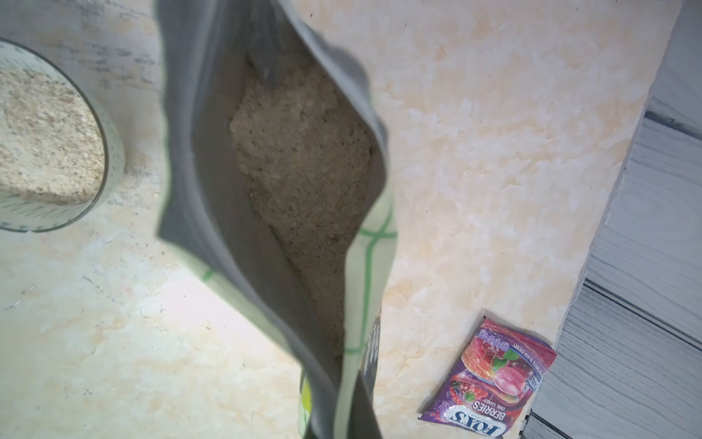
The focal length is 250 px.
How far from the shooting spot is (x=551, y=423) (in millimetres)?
382

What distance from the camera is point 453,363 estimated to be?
1.078ft

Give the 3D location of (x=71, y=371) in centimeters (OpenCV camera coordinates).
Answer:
(-30.4, 14.4, 27.0)

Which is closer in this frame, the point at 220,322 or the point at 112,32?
the point at 112,32

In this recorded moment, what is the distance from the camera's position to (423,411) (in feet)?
1.12

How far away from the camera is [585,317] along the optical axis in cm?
34.7

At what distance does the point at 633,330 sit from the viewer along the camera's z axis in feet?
1.06

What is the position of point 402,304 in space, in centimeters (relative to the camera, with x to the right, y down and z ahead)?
(6.6, 8.4, 29.8)

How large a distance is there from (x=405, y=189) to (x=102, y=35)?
0.30 metres

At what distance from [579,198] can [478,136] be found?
0.15 metres

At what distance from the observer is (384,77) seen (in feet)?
0.79

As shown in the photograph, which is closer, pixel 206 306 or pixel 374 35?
pixel 374 35

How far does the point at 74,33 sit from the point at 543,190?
0.48 meters

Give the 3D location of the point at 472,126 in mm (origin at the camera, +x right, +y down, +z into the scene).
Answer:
(133, -103, 261)

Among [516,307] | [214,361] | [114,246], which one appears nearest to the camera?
[114,246]

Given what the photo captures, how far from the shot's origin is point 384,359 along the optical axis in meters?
0.31

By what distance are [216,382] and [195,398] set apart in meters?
0.03

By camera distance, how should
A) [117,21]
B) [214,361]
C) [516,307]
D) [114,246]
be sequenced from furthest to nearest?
[516,307] → [214,361] → [114,246] → [117,21]

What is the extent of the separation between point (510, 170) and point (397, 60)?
0.548ft

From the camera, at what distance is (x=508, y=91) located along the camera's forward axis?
0.26 metres

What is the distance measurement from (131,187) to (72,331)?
0.17 m

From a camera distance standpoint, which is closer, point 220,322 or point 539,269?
point 220,322

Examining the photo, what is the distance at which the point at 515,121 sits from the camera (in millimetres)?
265
